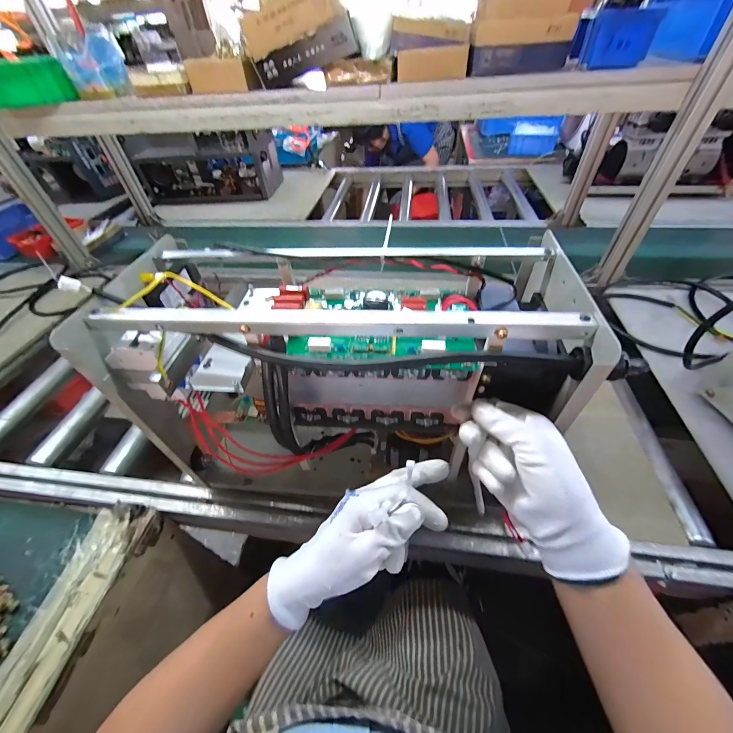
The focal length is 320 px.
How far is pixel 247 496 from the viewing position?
19.24 inches

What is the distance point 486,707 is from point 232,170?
1818 mm

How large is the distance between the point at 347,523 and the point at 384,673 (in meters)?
0.373

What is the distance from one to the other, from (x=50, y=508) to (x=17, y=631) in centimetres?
14.9

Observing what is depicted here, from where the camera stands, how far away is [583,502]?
0.801ft

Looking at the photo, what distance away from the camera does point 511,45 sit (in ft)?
1.918

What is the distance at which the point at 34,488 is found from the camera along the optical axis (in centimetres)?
51.2

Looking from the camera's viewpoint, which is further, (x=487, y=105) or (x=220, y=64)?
(x=220, y=64)

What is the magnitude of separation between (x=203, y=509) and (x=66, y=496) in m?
0.232

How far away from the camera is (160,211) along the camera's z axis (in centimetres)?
134.6

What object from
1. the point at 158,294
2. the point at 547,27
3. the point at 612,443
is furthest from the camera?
the point at 547,27

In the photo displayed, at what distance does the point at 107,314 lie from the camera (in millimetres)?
298

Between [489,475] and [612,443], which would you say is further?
[612,443]

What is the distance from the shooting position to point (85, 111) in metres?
0.708

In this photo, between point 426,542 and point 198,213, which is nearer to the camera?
point 426,542

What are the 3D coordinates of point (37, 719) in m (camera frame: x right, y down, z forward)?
(-0.345, 0.370, 0.335)

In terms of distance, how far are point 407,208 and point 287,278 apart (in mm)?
1092

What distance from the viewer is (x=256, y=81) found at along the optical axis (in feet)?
2.152

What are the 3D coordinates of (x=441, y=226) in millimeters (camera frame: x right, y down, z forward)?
(225, -421, 960)

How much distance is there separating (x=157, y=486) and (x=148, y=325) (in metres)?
0.343

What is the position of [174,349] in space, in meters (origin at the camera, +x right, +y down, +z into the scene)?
(-0.200, -0.017, 0.332)

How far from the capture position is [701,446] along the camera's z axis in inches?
20.25

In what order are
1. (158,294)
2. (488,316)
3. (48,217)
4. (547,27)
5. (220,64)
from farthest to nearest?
1. (48,217)
2. (220,64)
3. (547,27)
4. (158,294)
5. (488,316)
